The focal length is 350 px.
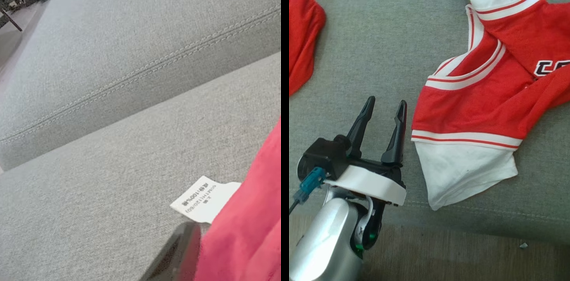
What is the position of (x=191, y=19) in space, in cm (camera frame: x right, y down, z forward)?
(6.0, -14.1, 44.0)

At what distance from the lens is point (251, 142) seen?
19.5 centimetres

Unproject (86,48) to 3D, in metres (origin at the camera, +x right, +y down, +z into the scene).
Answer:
(-0.064, -0.118, 0.534)

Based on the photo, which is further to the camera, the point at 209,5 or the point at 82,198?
the point at 209,5

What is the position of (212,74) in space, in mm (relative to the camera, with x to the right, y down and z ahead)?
(83, -78, 424)

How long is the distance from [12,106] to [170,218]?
1.434ft

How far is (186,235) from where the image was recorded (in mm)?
103

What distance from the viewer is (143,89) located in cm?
46.4

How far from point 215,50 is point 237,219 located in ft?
1.041

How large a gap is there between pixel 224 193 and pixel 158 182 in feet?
0.180

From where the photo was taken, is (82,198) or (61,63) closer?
(82,198)

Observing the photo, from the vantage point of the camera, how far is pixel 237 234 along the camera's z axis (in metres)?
0.127

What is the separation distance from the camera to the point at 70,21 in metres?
0.622

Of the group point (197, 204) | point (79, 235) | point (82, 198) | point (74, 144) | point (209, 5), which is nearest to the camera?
point (197, 204)

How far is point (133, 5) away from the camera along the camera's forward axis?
52.5 cm

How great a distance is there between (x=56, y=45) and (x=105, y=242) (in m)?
0.443

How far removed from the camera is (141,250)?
0.187 meters

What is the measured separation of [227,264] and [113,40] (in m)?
0.425

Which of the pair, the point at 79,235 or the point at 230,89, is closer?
the point at 79,235

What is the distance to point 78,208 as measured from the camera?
0.254m

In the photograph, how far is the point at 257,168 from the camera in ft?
0.519

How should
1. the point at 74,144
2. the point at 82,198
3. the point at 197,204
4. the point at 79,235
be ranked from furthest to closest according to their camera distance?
the point at 74,144
the point at 82,198
the point at 79,235
the point at 197,204
